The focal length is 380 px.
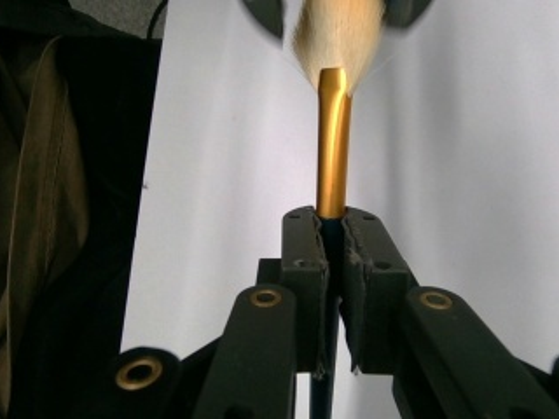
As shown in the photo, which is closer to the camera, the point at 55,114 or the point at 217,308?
the point at 217,308

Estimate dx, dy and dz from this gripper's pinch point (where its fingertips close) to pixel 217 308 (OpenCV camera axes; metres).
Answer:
(-0.041, 0.040, 0.067)

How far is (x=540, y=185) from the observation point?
18.5 cm

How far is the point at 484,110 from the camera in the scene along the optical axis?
0.20 metres

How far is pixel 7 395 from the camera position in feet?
0.83

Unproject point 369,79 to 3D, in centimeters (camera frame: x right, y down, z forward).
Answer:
(5.0, -7.2, 20.8)

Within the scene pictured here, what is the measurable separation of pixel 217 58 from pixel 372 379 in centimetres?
18.6

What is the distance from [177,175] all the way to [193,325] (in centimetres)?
7.6

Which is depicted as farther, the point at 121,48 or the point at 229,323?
the point at 121,48

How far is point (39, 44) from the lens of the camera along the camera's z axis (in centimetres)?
33.6

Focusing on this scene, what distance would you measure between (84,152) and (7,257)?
3.94 inches

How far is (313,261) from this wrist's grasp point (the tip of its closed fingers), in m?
0.03

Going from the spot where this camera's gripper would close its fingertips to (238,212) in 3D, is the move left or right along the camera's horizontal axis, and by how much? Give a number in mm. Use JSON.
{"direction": "left", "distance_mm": 32}

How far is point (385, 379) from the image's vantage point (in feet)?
0.54

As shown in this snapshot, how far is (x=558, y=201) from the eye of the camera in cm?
18.2

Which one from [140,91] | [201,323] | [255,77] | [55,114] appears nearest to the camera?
[201,323]

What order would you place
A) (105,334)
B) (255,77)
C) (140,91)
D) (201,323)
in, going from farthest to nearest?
(140,91)
(105,334)
(255,77)
(201,323)

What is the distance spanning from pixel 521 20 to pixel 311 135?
0.14m

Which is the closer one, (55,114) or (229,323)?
(229,323)

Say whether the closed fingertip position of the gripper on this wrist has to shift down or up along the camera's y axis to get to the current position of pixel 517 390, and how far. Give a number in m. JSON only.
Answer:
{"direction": "down", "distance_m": 0.017}

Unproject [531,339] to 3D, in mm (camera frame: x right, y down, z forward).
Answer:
(113, 58, 165)

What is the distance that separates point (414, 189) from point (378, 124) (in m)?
0.04

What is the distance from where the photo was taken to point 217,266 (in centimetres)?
18.4

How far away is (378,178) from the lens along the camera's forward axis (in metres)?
0.19

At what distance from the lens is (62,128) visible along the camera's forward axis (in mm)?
310

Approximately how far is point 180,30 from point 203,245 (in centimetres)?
13.0

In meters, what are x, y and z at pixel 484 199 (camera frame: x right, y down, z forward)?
(0.102, -0.005, 0.185)
